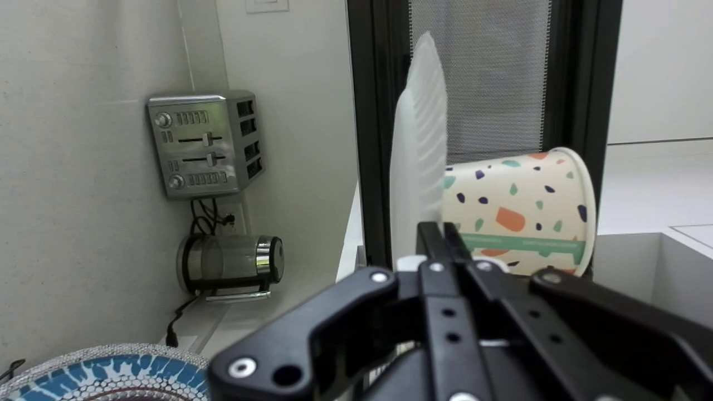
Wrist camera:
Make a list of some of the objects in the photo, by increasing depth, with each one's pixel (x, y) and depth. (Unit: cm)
blue patterned plate: [135, 371], 68.4 cm
silver toaster: [208, 145], 95.8 cm

